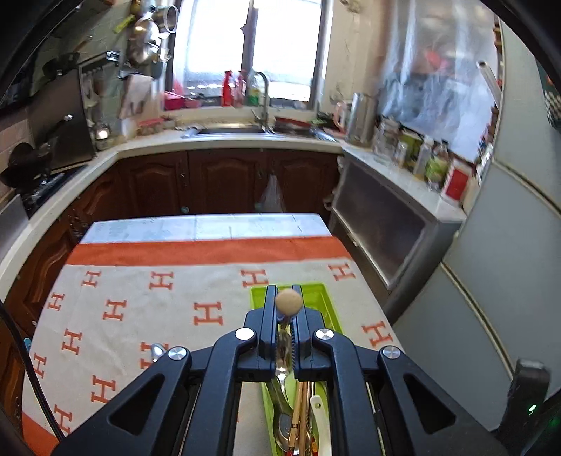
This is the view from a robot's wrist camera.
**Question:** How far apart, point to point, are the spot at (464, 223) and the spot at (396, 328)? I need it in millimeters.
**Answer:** 449 mm.

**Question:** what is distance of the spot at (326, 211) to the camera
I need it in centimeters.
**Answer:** 119.0 cm.

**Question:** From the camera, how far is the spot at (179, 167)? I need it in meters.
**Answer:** 0.861 m.

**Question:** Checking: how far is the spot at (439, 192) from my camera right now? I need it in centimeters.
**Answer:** 63.9 cm.

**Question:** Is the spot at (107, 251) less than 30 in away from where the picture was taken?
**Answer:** Yes.

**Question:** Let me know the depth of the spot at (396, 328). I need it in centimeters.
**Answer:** 65.6 cm.

